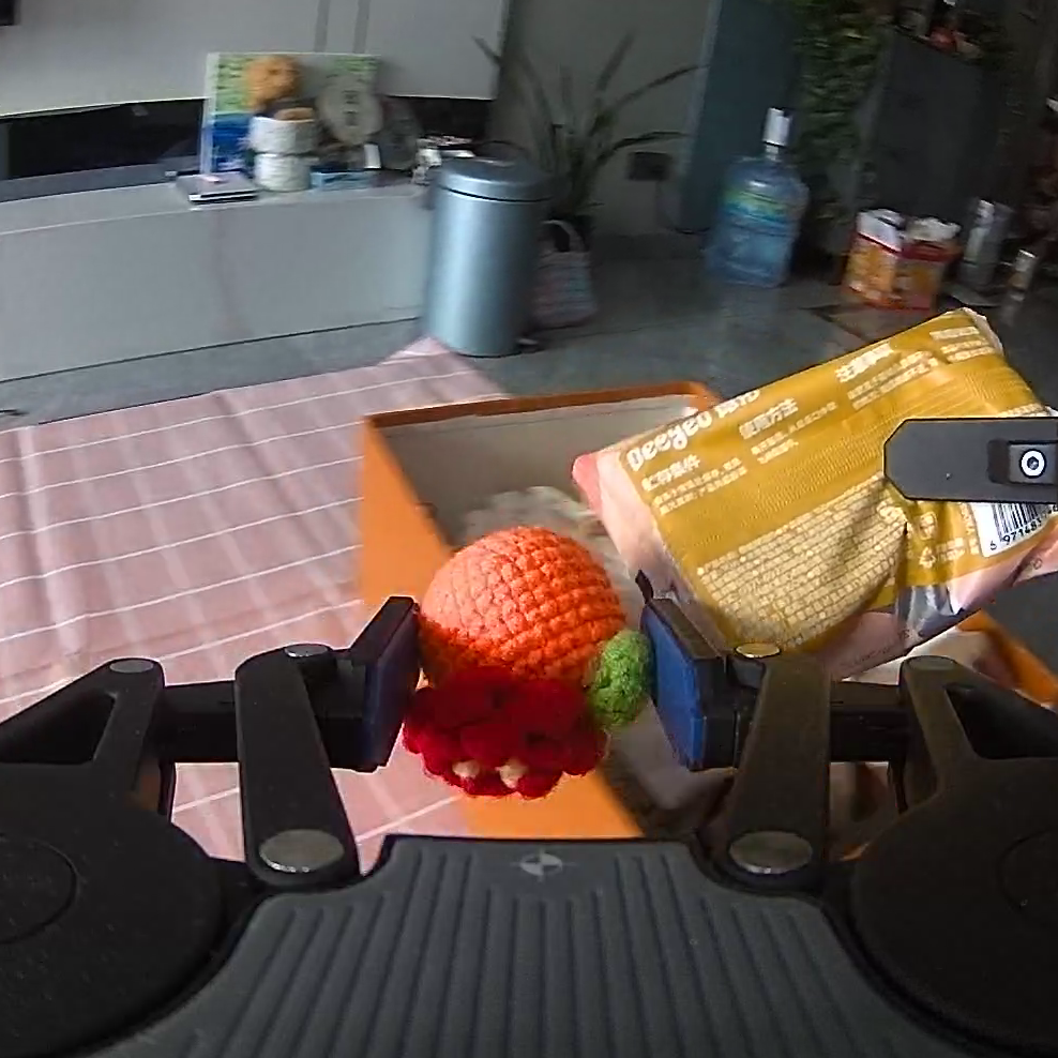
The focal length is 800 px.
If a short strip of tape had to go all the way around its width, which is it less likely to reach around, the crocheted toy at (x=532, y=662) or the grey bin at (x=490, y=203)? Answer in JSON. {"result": "the grey bin"}
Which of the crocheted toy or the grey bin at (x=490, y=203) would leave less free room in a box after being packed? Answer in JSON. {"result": "the grey bin"}
